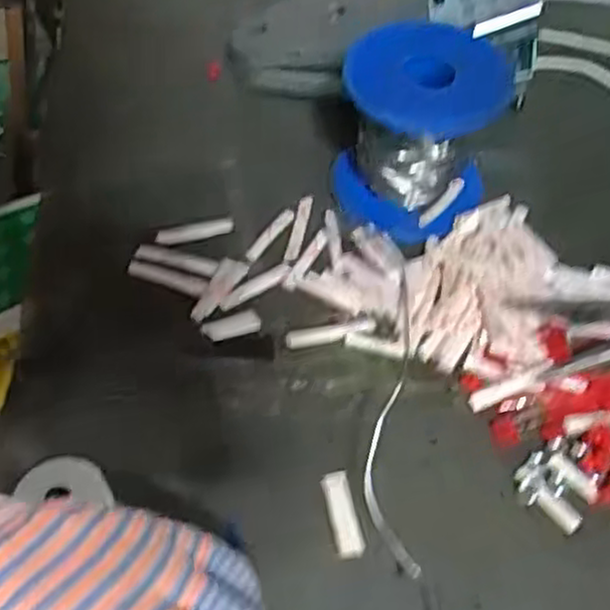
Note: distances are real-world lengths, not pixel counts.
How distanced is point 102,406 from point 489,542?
5.63 inches

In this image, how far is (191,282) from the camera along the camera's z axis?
30.9 centimetres

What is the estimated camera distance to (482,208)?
1.092 feet

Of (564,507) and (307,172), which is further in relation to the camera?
(307,172)

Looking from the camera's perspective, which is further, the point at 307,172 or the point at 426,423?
the point at 307,172

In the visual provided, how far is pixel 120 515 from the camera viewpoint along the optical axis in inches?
8.09

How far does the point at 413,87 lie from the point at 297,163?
0.230ft

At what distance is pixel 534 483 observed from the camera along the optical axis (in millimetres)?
263

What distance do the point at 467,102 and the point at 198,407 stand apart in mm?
149

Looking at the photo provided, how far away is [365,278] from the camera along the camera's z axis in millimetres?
313

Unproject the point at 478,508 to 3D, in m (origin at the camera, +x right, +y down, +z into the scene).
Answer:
(0.058, 0.068, 0.258)

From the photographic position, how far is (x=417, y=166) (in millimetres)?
313

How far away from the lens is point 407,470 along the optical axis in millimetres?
263

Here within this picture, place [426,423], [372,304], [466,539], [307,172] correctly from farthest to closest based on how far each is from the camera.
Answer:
[307,172], [372,304], [426,423], [466,539]

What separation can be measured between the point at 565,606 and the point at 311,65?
0.839 feet

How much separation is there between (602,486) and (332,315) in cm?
11.5

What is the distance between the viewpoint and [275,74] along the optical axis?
1.226 feet

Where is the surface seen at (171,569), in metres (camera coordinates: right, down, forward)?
(-0.034, 0.068, 0.195)

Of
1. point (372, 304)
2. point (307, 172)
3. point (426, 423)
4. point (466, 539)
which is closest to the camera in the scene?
point (466, 539)

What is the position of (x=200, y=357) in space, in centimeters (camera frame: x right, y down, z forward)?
(-3.9, 2.0, 29.1)

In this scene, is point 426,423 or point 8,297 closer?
point 426,423

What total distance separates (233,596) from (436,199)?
0.640 feet

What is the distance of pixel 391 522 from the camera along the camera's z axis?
25.1 centimetres
